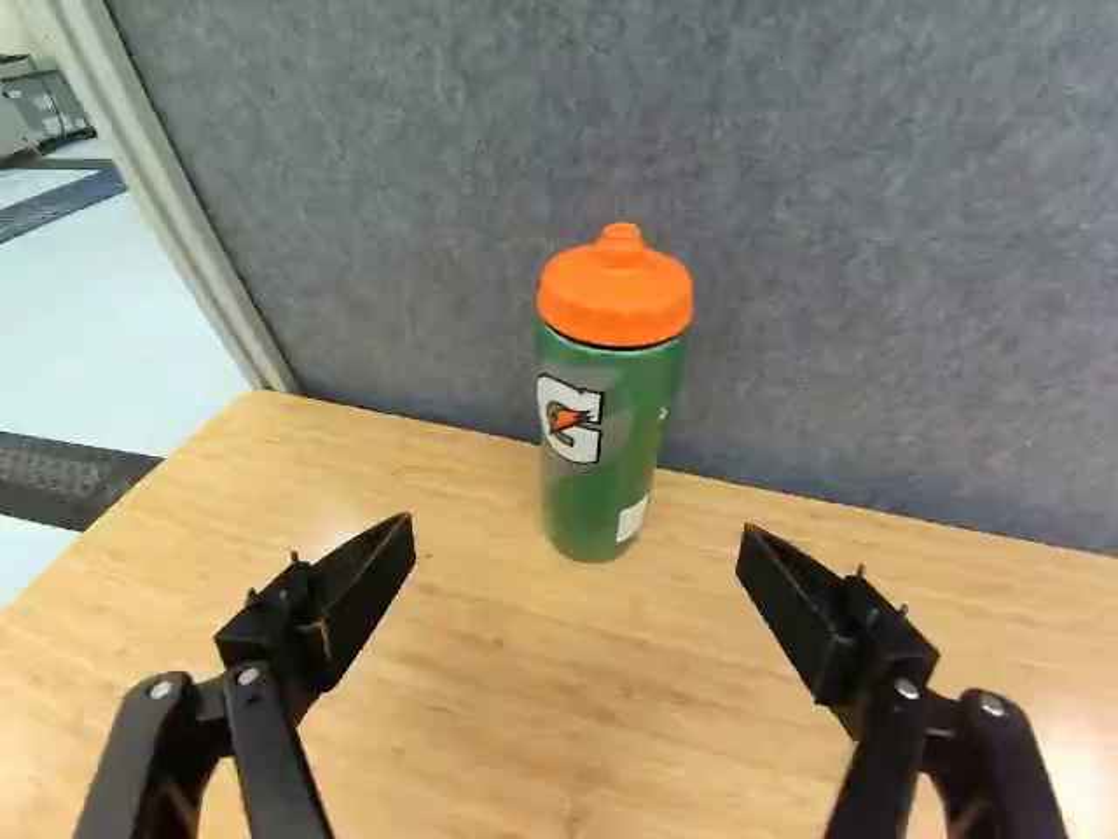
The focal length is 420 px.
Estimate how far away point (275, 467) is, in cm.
35.5
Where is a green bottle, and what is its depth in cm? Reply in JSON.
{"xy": [615, 298], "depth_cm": 16.6}
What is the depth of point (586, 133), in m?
0.229
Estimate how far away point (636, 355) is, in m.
0.175
